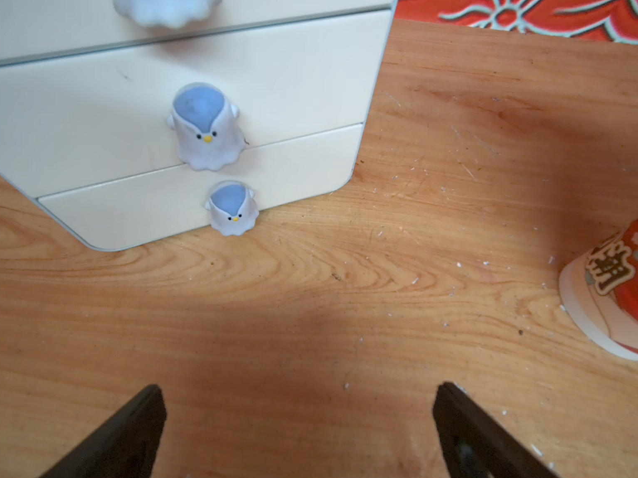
- For this image, determine the depth of the pale blue drawer box at <152, 128>.
- Approx. 11.9 cm.
- Where does the pale blue drawer box at <152, 128> sit, left or right, with respect to the gripper?
- Left.
